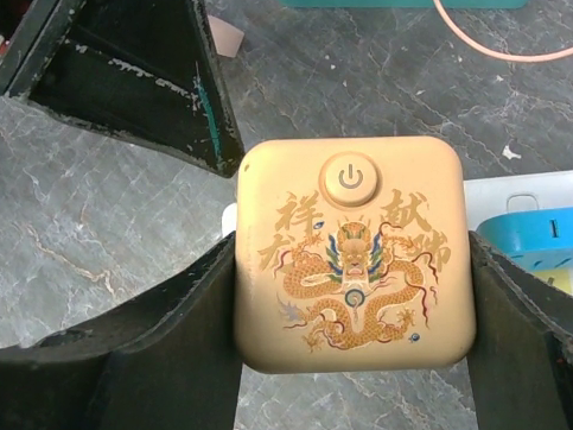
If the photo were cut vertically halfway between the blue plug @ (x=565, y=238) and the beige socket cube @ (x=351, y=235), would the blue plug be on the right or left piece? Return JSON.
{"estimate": "right"}
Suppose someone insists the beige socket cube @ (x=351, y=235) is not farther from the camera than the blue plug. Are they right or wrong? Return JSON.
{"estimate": "right"}
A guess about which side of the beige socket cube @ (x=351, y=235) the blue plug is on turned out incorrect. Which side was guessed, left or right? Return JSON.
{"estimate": "left"}
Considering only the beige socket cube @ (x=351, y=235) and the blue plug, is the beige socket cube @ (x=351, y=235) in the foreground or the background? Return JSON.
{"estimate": "the foreground"}
